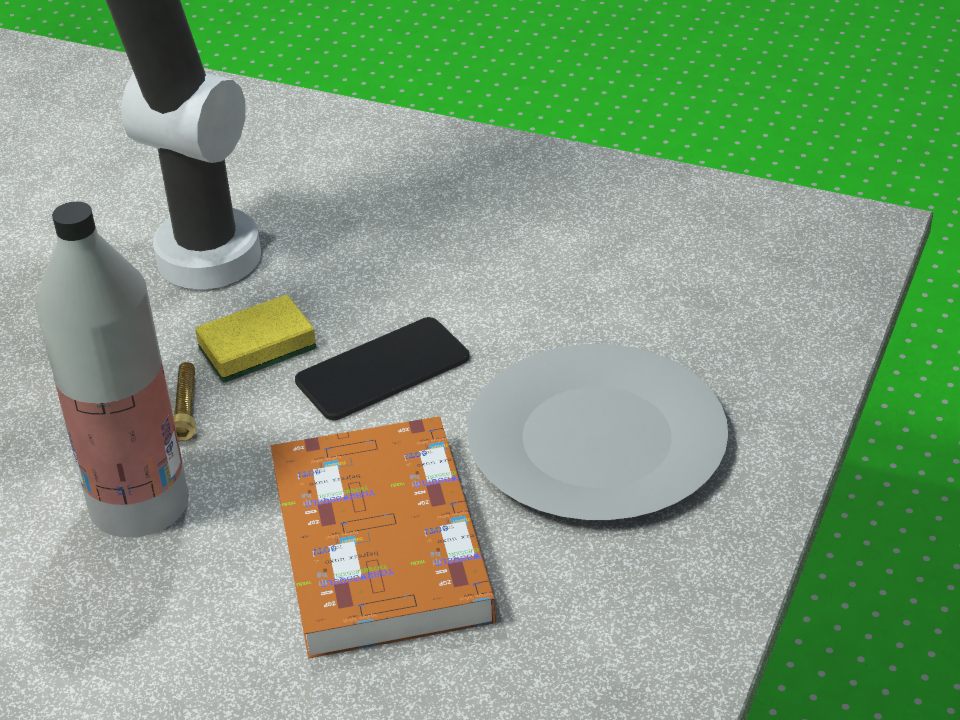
In this image, which is closer: the bottle at pixel <110, 380> or the bolt at pixel <185, 402>? the bottle
Depth of the sponge at pixel <255, 338> from the viewer, in m? 1.65m
Give me the direct distance from the spot at pixel <152, 419> to the spot at pixel <5, 532>. Answer in m. 0.19m
How far does the phone at pixel <381, 368> lie from the point of view of this shot, in m? 1.64m
Determine whether the spot at pixel <187, 501> is located at a distance greater than 2.7m from the camera. no
